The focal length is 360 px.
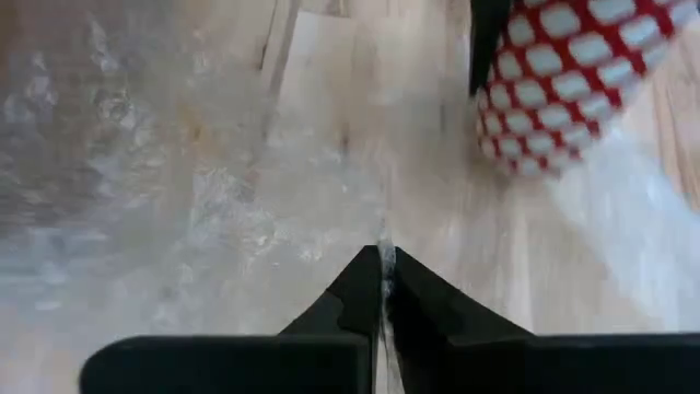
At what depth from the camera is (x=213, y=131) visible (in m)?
0.223

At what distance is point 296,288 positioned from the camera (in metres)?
0.197

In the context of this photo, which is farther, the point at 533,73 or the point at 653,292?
the point at 653,292

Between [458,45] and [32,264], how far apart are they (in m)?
0.306

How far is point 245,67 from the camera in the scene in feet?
0.796

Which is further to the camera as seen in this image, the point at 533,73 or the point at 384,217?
the point at 384,217

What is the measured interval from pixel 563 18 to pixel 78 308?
273mm

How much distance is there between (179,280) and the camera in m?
0.191

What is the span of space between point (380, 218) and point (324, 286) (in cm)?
5.3

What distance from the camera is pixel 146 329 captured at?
180mm

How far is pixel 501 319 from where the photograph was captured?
0.063m

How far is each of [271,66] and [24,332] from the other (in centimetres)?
20.3

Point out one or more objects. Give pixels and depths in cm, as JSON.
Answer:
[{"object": "mug", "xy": [569, 77], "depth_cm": 17.0}]

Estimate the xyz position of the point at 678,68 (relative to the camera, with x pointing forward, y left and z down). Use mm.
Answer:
(290, -269, -109)

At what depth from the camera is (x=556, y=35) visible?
16.2cm

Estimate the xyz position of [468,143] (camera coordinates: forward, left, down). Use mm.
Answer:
(243, -79, -39)

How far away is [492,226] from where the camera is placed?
0.223 m
